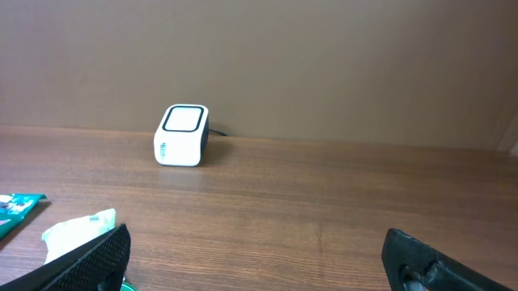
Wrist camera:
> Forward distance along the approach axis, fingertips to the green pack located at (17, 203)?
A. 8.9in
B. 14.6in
A. 8.9in
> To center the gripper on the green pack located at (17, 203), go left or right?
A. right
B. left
B. left
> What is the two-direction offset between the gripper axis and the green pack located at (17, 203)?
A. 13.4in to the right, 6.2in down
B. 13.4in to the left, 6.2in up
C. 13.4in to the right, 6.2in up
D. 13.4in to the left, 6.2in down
D. 13.4in to the left, 6.2in down
